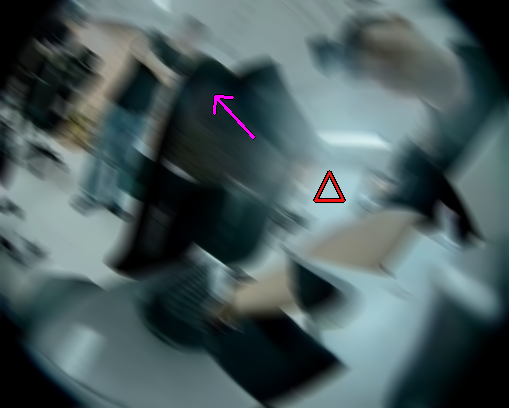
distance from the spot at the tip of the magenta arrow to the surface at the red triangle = 3.04 meters.
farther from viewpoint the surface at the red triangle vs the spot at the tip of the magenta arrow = The surface at the red triangle.
